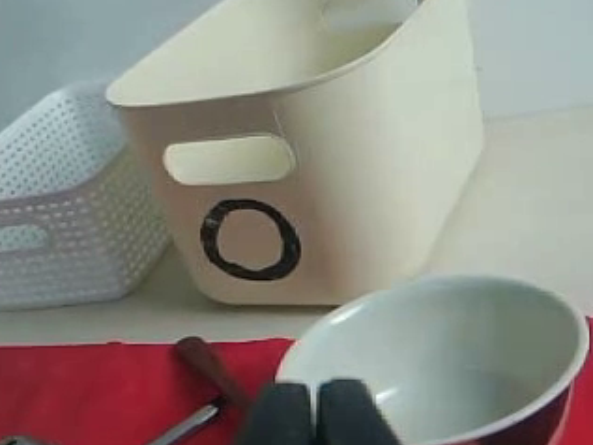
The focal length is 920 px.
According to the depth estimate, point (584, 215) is 57.0 cm from the camera.
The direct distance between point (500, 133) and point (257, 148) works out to 19.4 cm.
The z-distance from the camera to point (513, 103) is 72.5 cm.
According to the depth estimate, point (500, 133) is 70.8 cm from the camera.
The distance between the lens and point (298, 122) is 47.3 cm.
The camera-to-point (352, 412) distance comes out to 10.6 cm.
